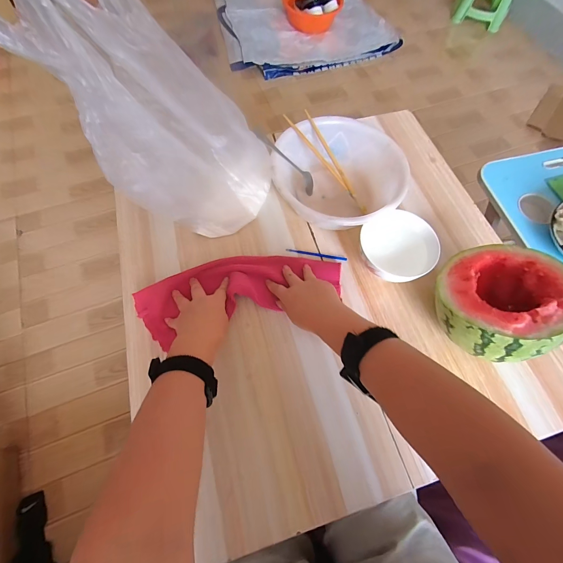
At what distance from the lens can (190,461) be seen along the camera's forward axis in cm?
24.8

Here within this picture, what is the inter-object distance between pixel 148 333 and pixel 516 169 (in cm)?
81.7

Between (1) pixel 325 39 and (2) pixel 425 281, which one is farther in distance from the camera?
(1) pixel 325 39

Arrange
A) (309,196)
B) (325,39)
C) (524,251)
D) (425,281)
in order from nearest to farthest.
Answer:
(524,251)
(425,281)
(309,196)
(325,39)

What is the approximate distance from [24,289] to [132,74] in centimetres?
104.6

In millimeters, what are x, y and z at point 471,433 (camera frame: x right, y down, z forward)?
(150, 120, 231)

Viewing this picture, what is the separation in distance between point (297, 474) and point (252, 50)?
1833mm

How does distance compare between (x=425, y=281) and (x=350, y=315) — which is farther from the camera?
(x=425, y=281)

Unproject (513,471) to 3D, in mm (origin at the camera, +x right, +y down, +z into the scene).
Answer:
(164, 134, 207)

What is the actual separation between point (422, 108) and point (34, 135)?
1.811 metres

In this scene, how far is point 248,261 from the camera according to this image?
0.514m

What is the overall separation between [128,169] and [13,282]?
40.30 inches

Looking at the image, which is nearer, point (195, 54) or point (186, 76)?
point (186, 76)

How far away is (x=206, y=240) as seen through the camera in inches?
21.06

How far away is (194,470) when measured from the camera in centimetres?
24.9

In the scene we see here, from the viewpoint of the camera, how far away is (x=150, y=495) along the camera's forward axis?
204mm

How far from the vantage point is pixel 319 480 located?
38.8 cm

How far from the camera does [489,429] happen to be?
226mm

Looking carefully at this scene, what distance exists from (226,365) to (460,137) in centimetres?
160.4

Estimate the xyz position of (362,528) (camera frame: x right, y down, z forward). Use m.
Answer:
(0.108, 0.329, 0.390)

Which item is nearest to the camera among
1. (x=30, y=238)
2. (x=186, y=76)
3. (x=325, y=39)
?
(x=186, y=76)

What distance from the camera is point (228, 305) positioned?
0.449 metres

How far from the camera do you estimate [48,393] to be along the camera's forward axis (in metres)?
0.892
